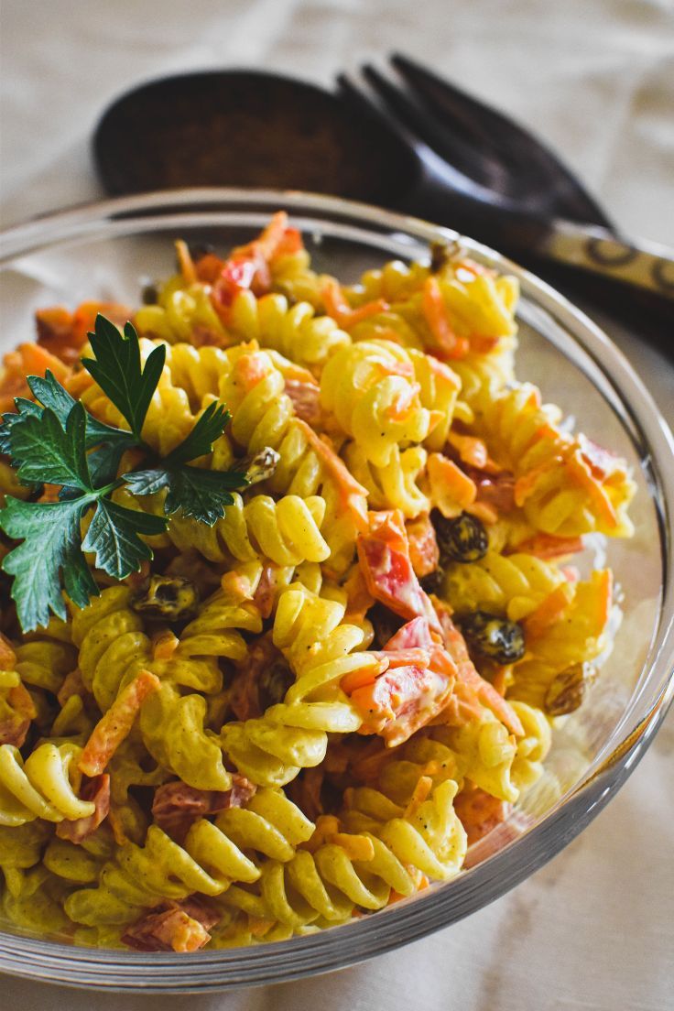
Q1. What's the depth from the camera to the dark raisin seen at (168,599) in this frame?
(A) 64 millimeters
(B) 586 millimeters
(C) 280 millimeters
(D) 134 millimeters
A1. C

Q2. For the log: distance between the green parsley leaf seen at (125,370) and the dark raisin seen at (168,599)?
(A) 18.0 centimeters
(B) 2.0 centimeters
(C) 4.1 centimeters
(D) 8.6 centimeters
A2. C

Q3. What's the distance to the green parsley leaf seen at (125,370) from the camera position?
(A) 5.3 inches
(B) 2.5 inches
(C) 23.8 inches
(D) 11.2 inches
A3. D

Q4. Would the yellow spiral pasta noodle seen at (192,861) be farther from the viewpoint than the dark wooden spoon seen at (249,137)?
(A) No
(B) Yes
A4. A

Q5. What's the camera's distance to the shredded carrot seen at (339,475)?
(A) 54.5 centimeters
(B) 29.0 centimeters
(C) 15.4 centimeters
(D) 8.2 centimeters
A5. B

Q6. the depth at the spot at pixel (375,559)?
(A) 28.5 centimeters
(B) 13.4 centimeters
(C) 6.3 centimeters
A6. A

